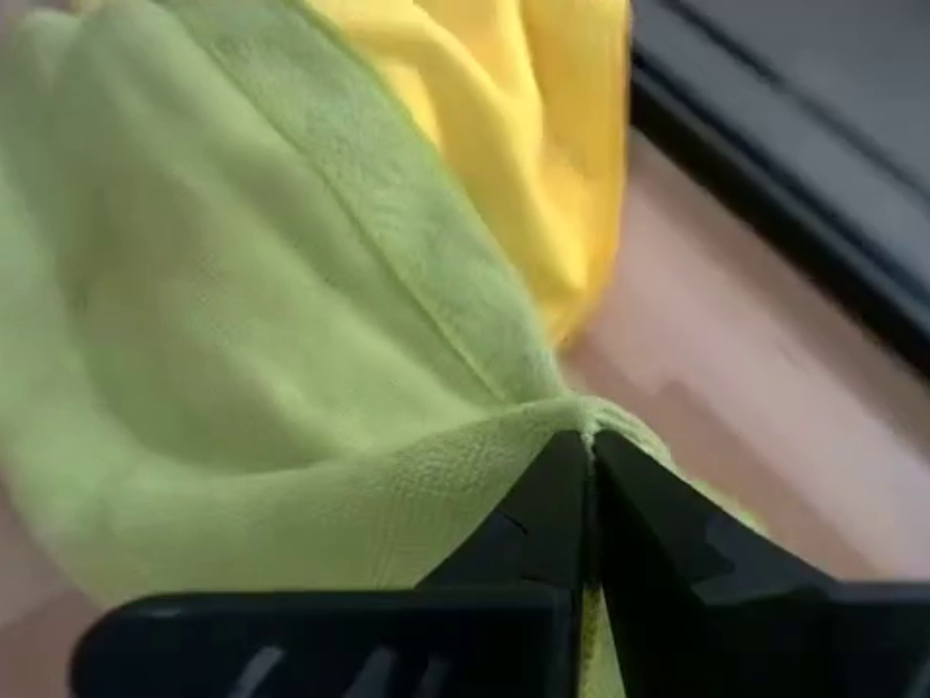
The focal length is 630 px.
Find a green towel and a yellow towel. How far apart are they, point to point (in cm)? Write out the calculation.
Green towel: at (270, 398), depth ≈ 16.8 cm
Yellow towel: at (506, 68), depth ≈ 20.9 cm
Difference in the image plane ≈ 12.3 cm
Depth difference = 20.9 - 16.8 = 4.1 cm
Straight-line distance = sqrt(difference in the image plane^2 + depth difference^2) = sqrt(12.3^2 + 4.1^2) = 13.0 cm
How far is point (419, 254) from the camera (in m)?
0.175
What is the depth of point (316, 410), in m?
0.169
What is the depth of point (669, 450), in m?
0.199
